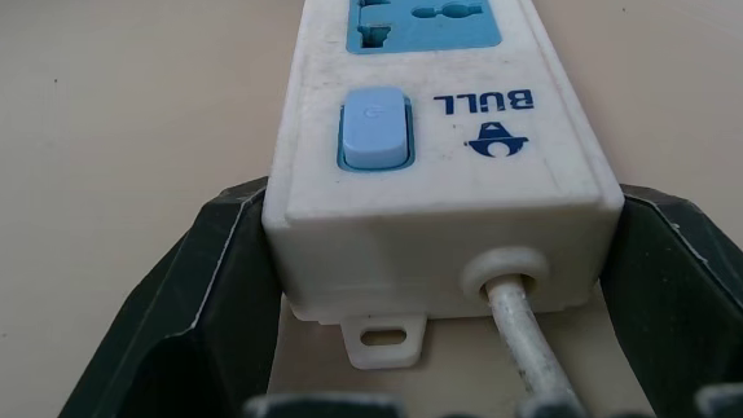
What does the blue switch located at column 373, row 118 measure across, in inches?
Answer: Around 0.4 in, I'd say.
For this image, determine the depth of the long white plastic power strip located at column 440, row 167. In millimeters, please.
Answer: Looks like 81 mm.
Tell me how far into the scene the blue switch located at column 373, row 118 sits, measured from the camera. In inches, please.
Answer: 3.4 in.
